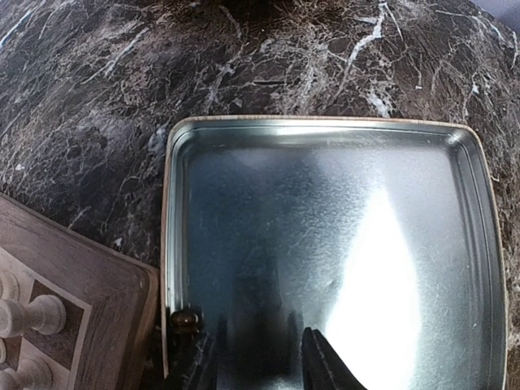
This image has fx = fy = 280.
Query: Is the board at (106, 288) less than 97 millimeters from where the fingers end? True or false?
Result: true
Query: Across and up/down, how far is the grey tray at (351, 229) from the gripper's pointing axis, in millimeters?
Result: 42 right, 24 up
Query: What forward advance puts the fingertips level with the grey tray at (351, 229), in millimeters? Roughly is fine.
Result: 42
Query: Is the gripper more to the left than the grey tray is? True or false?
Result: true
